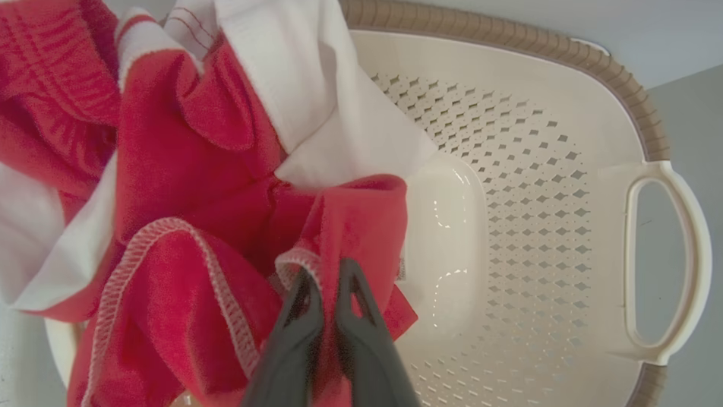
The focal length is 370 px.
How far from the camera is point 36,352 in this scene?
0.784 feet

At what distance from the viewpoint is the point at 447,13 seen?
155mm

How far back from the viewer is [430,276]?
31.8cm

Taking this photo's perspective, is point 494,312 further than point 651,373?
Yes

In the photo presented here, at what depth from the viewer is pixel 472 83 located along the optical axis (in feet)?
0.668

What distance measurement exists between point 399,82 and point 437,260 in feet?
0.548

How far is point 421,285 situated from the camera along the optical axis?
1.039 ft

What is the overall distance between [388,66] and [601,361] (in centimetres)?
20.3

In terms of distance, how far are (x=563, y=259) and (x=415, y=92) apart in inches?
5.50

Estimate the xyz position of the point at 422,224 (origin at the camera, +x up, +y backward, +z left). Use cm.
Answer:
(-1.8, -30.8, -4.9)

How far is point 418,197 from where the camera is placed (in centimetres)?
30.5

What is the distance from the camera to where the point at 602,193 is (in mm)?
219

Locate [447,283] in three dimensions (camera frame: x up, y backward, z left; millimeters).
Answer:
(-67, -316, -71)

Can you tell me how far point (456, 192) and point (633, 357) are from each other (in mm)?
151

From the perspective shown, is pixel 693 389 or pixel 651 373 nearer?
pixel 651 373

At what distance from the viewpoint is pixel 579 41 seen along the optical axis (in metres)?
0.176

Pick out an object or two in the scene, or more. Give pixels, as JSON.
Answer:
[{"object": "clothes", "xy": [185, 156]}, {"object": "basket", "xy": [640, 104]}]
